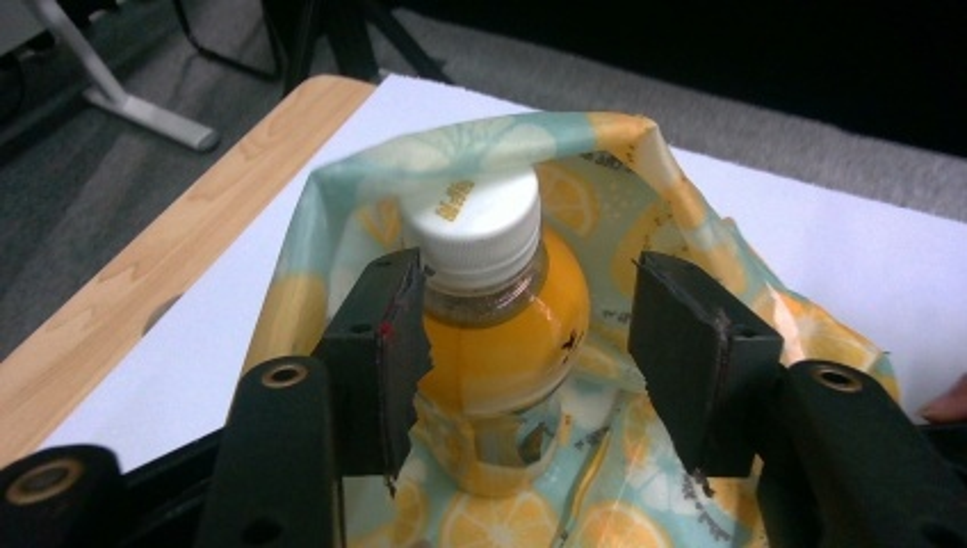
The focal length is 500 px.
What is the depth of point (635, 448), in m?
0.226
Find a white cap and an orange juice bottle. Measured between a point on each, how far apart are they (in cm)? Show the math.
White cap: pixel (470, 222), depth ≈ 9.7 cm
Orange juice bottle: pixel (505, 302), depth ≈ 10.7 cm
Gap in the image plane ≈ 1.8 cm
Depth gap = 10.7 - 9.7 = 1.0 cm
Distance = sqrt(gap in the image plane^2 + depth gap^2) = sqrt(1.8^2 + 1.0^2) = 2.1 cm
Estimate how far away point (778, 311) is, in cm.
16.8
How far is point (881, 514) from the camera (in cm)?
4.6
